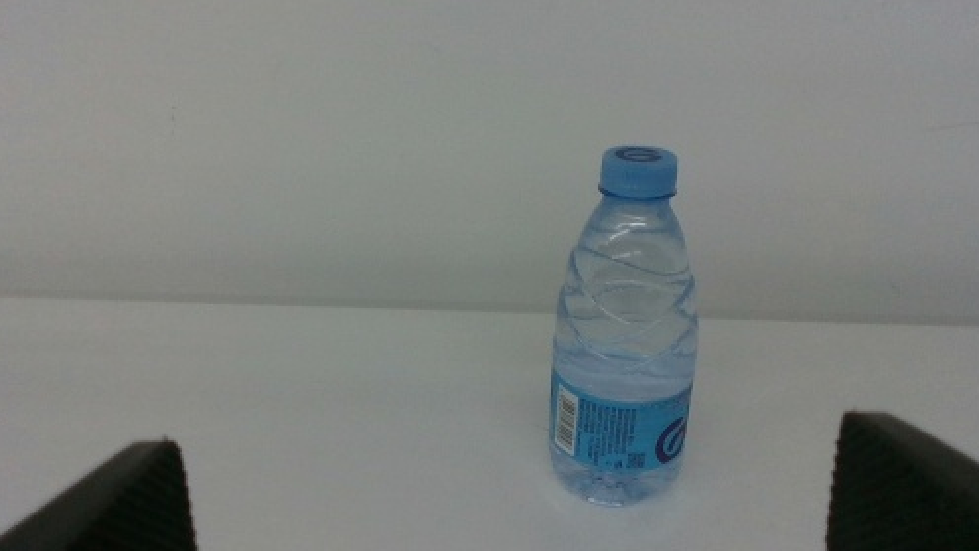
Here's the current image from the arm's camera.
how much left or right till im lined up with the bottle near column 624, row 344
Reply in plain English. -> 2.1 inches to the right, roughly.
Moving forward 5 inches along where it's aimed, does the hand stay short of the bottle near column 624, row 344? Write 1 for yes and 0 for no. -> 1
